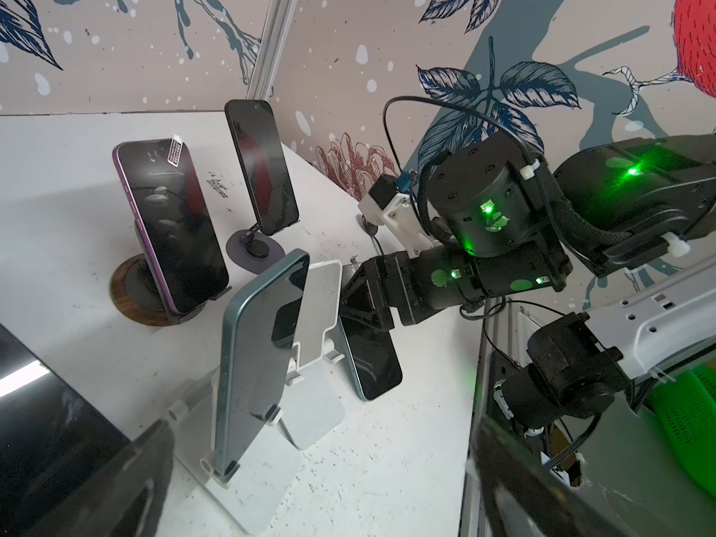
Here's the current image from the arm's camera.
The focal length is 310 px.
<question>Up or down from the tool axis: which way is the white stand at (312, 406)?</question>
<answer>down</answer>
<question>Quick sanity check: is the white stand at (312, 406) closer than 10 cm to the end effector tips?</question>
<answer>no</answer>
